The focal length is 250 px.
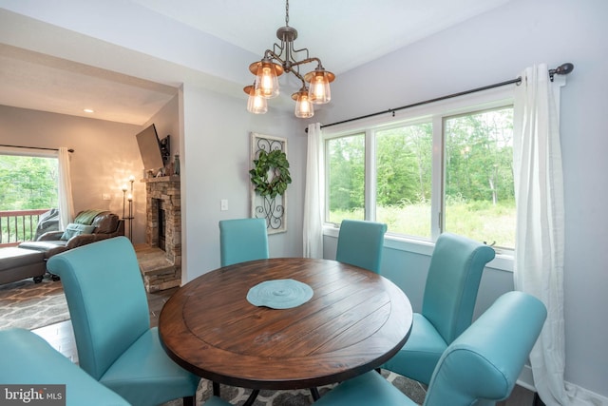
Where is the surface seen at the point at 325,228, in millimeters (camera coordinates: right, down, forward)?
(272, 327, 3225)

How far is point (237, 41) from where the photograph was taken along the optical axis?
2.41m

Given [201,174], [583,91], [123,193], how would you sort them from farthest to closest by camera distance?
1. [123,193]
2. [201,174]
3. [583,91]

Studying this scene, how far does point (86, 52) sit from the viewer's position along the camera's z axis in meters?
1.96

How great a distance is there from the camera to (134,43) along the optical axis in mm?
1927

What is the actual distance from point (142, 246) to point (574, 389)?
18.0 feet

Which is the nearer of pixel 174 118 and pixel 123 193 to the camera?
pixel 174 118

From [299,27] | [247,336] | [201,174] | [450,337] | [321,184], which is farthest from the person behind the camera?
[321,184]

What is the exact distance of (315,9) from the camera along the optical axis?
1.94 m

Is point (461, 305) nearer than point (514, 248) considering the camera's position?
Yes

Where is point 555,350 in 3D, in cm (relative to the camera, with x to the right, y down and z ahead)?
(156, 91, 157)

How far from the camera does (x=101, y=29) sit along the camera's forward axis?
1791 mm

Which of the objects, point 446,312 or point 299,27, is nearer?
point 446,312

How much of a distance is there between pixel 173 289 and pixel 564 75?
14.3 feet

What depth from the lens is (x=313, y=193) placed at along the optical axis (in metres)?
3.13

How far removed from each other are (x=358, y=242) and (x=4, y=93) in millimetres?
5327

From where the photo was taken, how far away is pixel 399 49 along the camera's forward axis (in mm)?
2408

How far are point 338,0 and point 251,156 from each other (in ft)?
5.69

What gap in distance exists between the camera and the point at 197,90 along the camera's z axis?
2.61 m

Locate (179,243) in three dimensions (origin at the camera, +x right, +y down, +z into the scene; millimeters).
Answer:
(-1678, 549, 3400)

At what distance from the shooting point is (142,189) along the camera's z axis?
5.21 m

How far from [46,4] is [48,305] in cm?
304

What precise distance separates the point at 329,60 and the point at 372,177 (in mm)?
1328
